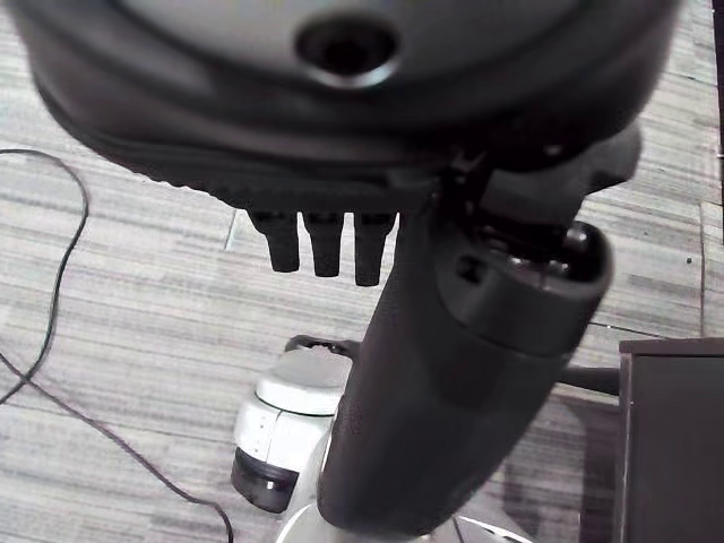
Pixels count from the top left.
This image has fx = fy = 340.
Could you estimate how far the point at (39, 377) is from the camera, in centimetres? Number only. 54
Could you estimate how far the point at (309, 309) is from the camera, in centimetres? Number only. 62
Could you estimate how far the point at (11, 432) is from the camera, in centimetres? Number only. 52
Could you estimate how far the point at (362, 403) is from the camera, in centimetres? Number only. 11
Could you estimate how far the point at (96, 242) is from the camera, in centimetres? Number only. 61
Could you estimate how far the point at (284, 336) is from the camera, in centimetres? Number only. 60
